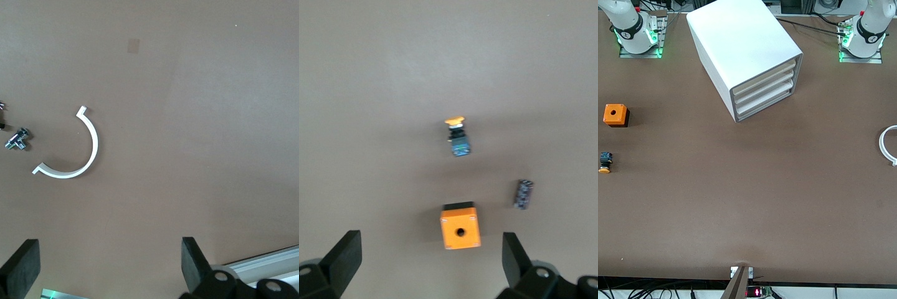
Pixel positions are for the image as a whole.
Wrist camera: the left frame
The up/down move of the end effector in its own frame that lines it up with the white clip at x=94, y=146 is 4.1 centimetres up.
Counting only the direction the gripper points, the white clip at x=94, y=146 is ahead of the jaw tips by 38.1 centimetres.
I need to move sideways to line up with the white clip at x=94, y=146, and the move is 6.2 centimetres left.
